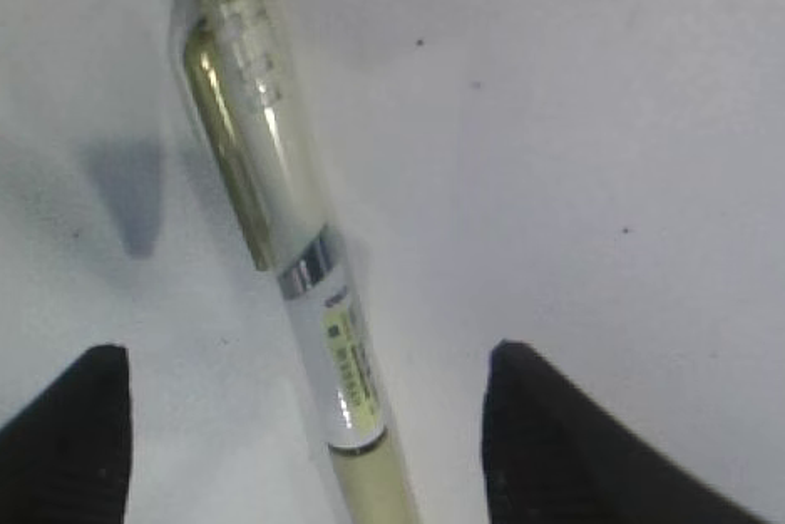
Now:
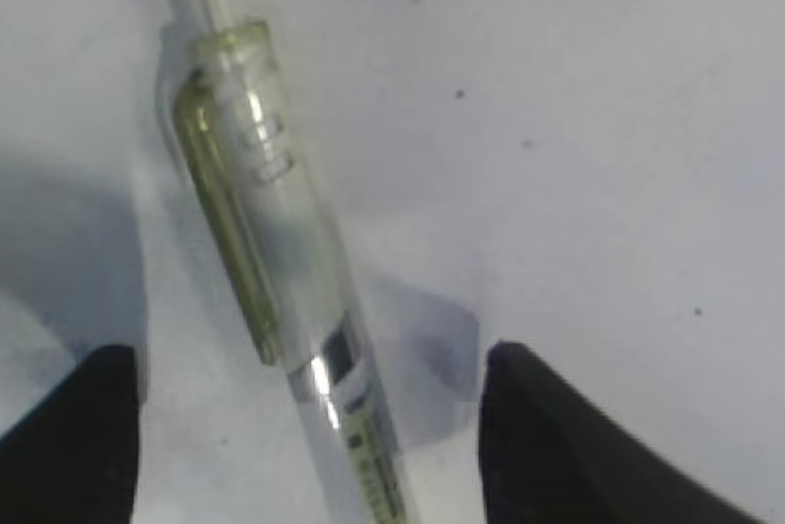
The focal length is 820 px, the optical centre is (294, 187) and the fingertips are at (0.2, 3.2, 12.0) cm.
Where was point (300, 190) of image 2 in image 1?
[287, 118]
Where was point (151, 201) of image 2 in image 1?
[164, 132]
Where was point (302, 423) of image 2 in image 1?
[290, 321]
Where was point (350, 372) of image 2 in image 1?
[330, 273]
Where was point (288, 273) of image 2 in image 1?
[277, 188]
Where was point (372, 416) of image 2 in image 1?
[348, 310]
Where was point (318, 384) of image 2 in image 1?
[303, 282]
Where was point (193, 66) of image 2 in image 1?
[198, 16]
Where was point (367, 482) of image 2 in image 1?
[344, 367]
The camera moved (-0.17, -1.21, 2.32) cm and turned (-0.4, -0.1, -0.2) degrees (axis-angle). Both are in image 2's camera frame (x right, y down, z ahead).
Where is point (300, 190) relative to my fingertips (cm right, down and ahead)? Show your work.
In image 1: (287, 118)
Lens distortion: small
Corrected for the turn = (287, 118) rotated by (0.4, 0.1, 0.2) degrees = (289, 112)
Shift in y = 112 - 190 = -78 px
Pixels from centre = 112 - 187 = -75 px
Depth = (focal length * move down - pixels from centre * move ahead) / shift = (820 * (-1.21) - (-75) * 2.32) / (-78) = (-992.2 - (-174)) / (-78) = -818.2 / (-78) = 10.5 cm
Right of the camera = (x - centre x) * depth / focal length = (300 - 294) * 10.5 / 820 = 0.1 cm
Down from the camera = (y - centre y) * depth / focal length = (190 - 187) * 10.5 / 820 = 0.0 cm
Offset = (right, down, depth) - fingertips = (0.1, 0.0, 10.5) - (0.2, 3.2, 12.0) = (-0.1, -3.2, -1.5) cm
Between the fingers? no
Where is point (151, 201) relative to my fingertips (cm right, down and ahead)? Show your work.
In image 1: (164, 132)
Lens distortion: small
Corrected for the turn = (164, 132) rotated by (0.4, 0.1, 0.2) degrees = (166, 126)
Shift in y = 126 - 201 = -75 px
Pixels from centre = 126 - 187 = -61 px
Depth = (focal length * move down - pixels from centre * move ahead) / shift = (820 * (-1.21) - (-61) * 2.32) / (-75) = (-992.2 - (-141.52)) / (-75) = -850.68 / (-75) = 11.3 cm
Right of the camera = (x - centre x) * depth / focal length = (151 - 294) * 11.3 / 820 = -2.0 cm
Down from the camera = (y - centre y) * depth / focal length = (201 - 187) * 11.3 / 820 = 0.2 cm
Offset = (right, down, depth) - fingertips = (-2.0, 0.2, 11.3) - (0.2, 3.2, 12.0) = (-2.2, -3.0, -0.7) cm
Between the fingers? no
